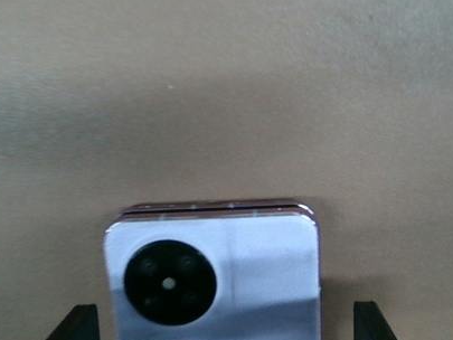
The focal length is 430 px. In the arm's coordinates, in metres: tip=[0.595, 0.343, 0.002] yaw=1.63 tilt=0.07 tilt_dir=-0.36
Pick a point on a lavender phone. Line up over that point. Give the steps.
Lavender phone: at (214, 313)
Spot straight below the gripper: (227, 310)
Error right in the image ≈ -0.004 m
Error up in the image ≈ 0.008 m
Image right, in the arm's axes = (cos(yaw), sin(yaw)) = (cos(1.63), sin(1.63)) = (-0.059, 0.998)
Image up, in the arm's axes = (-sin(yaw), cos(yaw)) = (-0.998, -0.059)
Move = error right * image right + error up * image up = -0.004 * (-0.059, 0.998) + 0.008 * (-0.998, -0.059) = (-0.008, -0.004) m
Target = tip + move = (0.595, 0.343) + (-0.008, -0.004) = (0.587, 0.339) m
Distance to move = sqrt((-0.008)^2 + (-0.004)^2) = 0.009 m
Lined up before moving (within 0.02 m)? 0.009 < 0.02, so yes
